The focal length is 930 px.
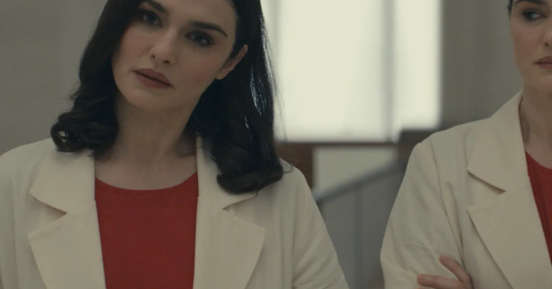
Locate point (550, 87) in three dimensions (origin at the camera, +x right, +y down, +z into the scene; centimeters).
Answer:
(64, -13, 215)

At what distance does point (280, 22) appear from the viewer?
33.6 feet

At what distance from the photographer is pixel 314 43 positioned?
10.4m

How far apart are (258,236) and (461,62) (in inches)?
118

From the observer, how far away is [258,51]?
2.22 metres

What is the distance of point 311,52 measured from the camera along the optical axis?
10372mm

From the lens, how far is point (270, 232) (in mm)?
2147

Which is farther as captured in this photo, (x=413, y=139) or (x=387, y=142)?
(x=387, y=142)

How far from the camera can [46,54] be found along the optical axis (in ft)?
15.2

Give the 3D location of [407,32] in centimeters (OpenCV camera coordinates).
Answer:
(147, -125, 1036)

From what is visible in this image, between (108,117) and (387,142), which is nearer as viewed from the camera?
(108,117)

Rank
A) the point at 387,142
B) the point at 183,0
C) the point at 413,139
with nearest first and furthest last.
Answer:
the point at 183,0
the point at 413,139
the point at 387,142

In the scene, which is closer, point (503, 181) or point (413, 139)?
point (503, 181)

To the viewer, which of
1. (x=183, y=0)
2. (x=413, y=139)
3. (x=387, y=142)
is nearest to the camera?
(x=183, y=0)

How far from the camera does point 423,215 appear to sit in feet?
7.64

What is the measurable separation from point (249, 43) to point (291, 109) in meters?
7.37

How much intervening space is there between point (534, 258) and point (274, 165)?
666 millimetres

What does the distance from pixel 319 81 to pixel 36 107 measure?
5.95 meters

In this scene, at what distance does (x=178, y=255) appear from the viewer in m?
2.08

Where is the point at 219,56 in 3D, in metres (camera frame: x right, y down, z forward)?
(-0.12, -0.19, 2.05)

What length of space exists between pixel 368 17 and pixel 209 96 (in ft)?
27.6

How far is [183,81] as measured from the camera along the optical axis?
202 centimetres

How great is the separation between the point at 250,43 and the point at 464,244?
720 millimetres
